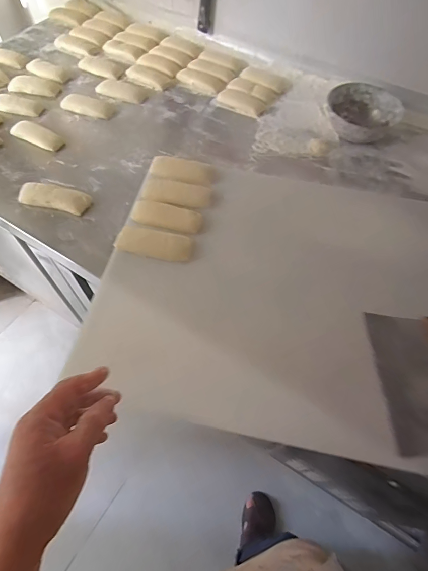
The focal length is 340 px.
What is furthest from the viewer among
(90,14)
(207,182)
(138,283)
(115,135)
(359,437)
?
(90,14)

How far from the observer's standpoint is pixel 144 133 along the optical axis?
772 millimetres

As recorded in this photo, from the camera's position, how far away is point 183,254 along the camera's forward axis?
580 mm

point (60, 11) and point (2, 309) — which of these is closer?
point (60, 11)

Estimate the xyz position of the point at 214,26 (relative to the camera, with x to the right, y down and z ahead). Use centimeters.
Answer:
(0.1, -70.5, 92.5)

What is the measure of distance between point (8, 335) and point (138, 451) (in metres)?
0.836

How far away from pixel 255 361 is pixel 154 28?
96.5 cm

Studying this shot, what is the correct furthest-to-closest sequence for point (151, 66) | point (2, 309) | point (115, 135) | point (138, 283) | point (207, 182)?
1. point (2, 309)
2. point (151, 66)
3. point (115, 135)
4. point (207, 182)
5. point (138, 283)

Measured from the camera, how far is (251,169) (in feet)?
2.309

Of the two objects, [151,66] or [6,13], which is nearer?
[151,66]

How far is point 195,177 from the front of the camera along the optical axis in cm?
67.3

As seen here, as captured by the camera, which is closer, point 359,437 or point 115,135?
point 359,437

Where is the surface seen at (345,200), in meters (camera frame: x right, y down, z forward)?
(0.240, -0.156, 0.621)

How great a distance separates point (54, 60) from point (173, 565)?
1.539 metres

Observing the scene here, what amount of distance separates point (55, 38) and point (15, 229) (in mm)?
665

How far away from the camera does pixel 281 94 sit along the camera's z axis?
84.4 cm

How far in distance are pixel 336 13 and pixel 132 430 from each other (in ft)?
4.349

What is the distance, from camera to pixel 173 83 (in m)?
0.856

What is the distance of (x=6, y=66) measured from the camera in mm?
878

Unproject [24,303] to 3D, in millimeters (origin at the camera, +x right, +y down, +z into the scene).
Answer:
(-868, 82, 1554)

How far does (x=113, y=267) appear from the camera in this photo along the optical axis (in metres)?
0.562

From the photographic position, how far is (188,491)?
3.860ft

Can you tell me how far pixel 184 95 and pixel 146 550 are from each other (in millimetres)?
1372
